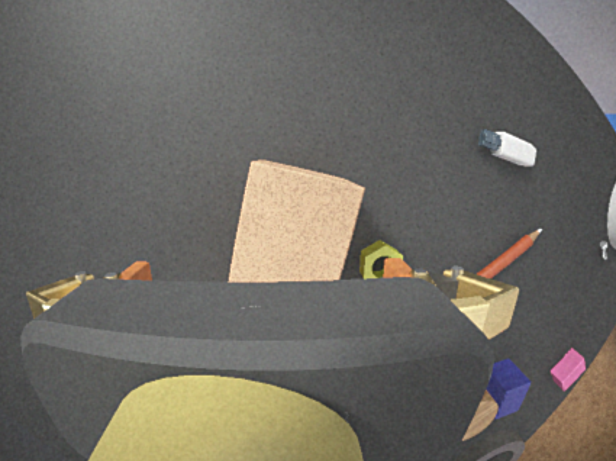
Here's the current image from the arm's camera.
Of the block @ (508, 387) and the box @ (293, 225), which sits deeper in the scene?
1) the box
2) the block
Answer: 2
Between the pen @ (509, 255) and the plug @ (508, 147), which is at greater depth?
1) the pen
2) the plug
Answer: 1
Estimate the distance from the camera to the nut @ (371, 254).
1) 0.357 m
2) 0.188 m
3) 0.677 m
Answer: 2
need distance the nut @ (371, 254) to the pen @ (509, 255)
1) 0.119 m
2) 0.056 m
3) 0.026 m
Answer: 1
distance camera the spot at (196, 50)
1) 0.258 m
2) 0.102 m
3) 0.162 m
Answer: 3
